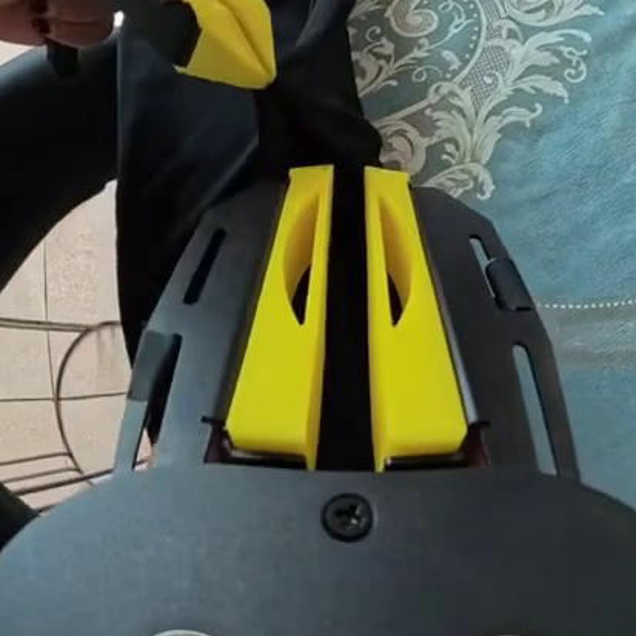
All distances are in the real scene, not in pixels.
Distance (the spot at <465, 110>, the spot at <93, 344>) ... 104.6 centimeters
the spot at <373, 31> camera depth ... 26.7 centimeters
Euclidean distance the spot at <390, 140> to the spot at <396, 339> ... 22.0 centimeters
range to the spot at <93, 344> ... 103.1 centimeters
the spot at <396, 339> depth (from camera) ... 7.9 centimeters
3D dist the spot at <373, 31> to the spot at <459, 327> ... 28.2 centimeters
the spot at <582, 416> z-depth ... 22.4 centimeters
